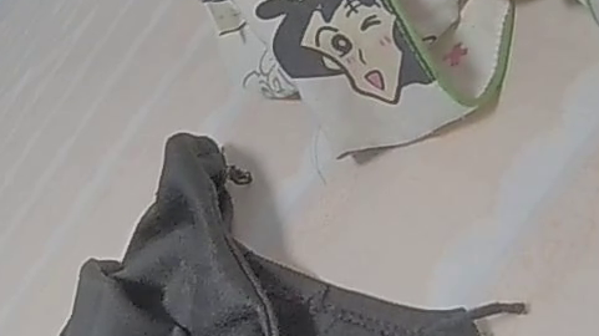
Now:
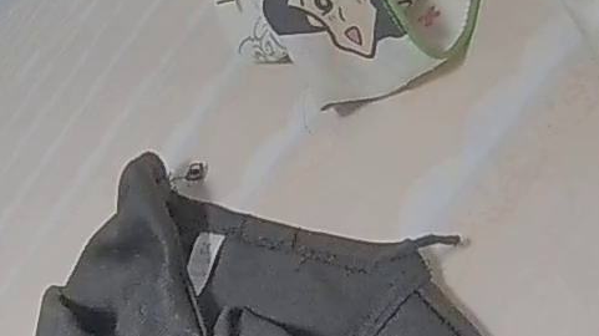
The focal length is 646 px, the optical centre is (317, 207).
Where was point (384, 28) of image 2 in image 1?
[410, 72]
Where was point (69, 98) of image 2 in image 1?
[62, 123]
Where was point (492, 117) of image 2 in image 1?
[532, 176]
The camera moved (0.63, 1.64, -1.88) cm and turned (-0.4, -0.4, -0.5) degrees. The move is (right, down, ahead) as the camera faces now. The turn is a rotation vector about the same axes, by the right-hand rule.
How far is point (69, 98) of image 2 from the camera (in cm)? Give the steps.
In image 1: (62, 123)
Lens distortion: too large to triangulate
Depth by eye ≈ 46.3 cm
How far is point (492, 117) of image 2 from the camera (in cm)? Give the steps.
In image 1: (532, 176)
Lens distortion: too large to triangulate
Depth by eye ≈ 17.6 cm
